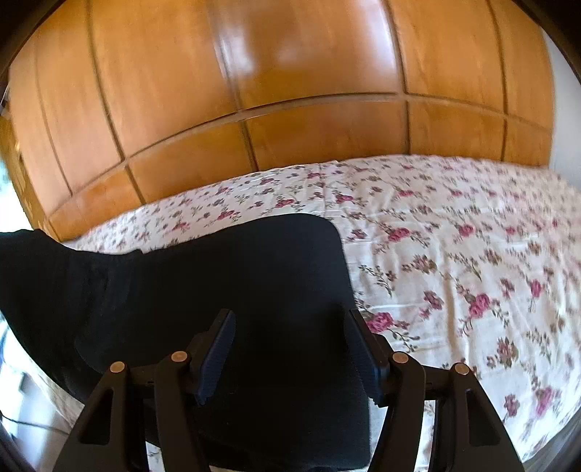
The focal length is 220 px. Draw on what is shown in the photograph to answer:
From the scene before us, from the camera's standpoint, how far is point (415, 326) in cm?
15.5

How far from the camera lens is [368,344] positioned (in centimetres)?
8.4

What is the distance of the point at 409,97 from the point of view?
0.382 metres

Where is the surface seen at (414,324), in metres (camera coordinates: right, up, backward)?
(0.104, -0.060, -0.156)

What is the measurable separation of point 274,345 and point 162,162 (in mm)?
601

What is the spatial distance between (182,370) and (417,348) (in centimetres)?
15.9

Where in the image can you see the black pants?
(218, 272)

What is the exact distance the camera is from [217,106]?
42.9 cm

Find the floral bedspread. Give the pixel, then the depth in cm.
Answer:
[454,254], 19.8 cm

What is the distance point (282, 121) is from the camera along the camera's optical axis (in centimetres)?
45.5

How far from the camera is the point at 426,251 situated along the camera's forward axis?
213 millimetres

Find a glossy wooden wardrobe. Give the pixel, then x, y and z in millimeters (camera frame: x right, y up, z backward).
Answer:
(254, 73), at (-76, 401, -378)

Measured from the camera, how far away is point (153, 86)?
37.0 cm

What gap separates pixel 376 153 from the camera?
49.1 cm

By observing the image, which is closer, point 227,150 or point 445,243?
point 445,243

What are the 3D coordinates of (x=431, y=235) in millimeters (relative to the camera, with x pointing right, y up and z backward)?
(172, 20, -230)

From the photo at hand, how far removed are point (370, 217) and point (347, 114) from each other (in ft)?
1.033

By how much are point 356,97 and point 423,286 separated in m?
0.449

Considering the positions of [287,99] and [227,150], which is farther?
[227,150]

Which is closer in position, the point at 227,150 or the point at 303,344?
the point at 303,344
